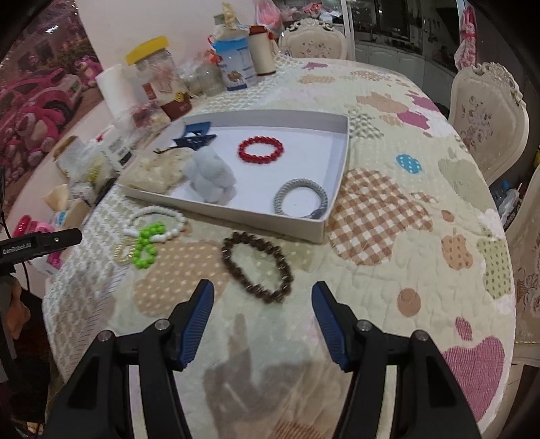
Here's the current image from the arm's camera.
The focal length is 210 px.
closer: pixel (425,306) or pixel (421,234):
pixel (425,306)
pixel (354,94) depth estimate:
37.2 cm
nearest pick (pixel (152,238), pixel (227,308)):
pixel (227,308)
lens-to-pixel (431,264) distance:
14.7 cm
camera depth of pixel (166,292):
19.1 cm
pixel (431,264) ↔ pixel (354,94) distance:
42.5 cm
